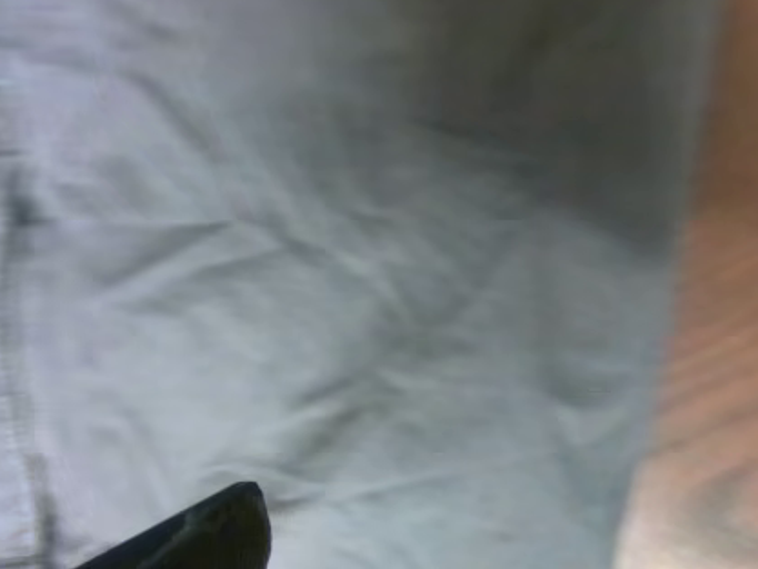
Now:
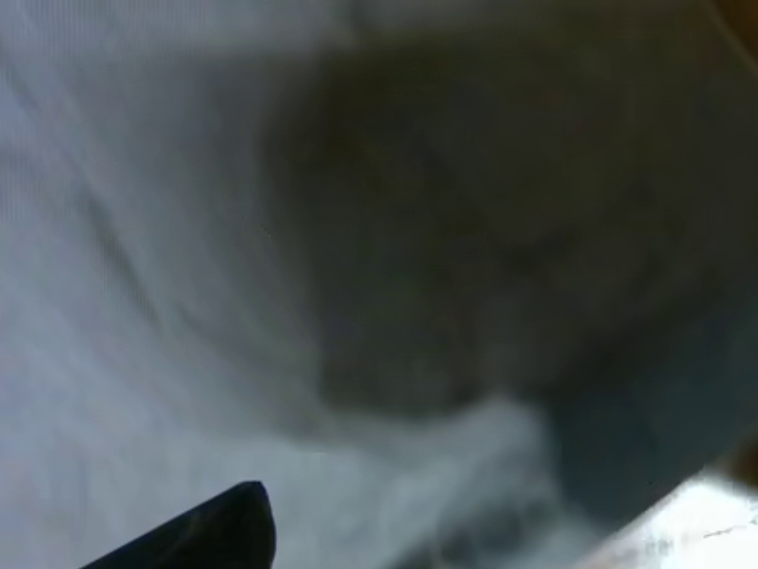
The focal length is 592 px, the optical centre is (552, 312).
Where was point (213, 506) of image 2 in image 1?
on the gripper
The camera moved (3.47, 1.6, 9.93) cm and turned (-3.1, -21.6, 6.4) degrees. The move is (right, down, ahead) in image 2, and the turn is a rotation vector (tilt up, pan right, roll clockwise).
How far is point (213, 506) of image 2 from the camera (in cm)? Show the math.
In image 1: it moves with the camera, so can't triangulate
Estimated depth: about 8.2 cm
